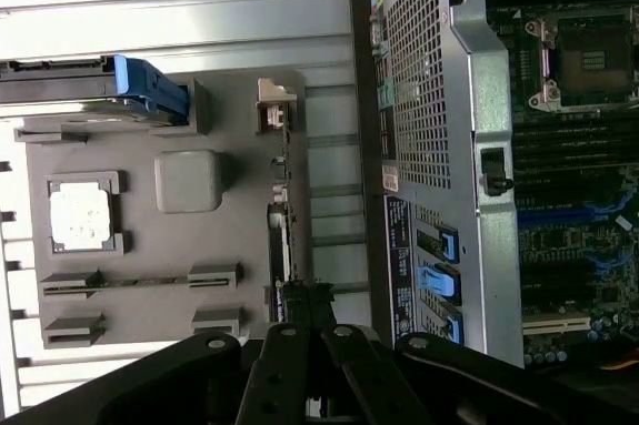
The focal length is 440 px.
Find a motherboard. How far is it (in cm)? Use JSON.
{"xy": [573, 57], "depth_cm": 32.6}
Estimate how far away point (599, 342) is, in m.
0.334
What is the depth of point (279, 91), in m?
0.220
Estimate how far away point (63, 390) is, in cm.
35.5
